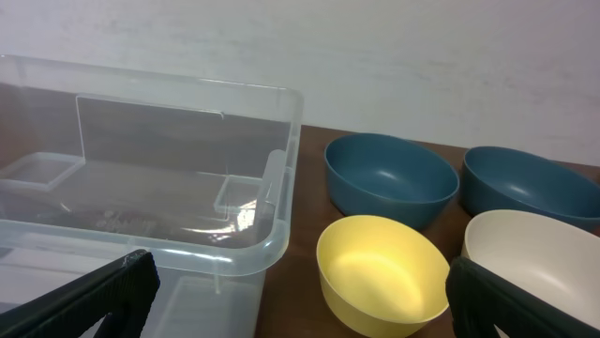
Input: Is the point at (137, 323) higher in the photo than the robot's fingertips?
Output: No.
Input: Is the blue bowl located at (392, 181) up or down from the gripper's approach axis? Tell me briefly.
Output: You'd move down.
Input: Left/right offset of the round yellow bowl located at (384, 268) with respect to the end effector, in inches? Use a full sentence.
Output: The left/right gap between the gripper fingers and the round yellow bowl located at (384, 268) measures 3.6 in right.
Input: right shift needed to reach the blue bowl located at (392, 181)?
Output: Yes
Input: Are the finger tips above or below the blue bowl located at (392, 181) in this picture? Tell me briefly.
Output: In the picture, the finger tips are below the blue bowl located at (392, 181).
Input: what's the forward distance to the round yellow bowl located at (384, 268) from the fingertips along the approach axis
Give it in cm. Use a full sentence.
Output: The approach depth from the fingertips to the round yellow bowl located at (384, 268) is about 17.7 cm.
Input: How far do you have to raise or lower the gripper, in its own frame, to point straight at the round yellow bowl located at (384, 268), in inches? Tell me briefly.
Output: It's 6.2 in down.
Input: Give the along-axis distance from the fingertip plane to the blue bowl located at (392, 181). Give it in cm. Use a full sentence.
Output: The approach depth from the fingertips to the blue bowl located at (392, 181) is about 34.3 cm.
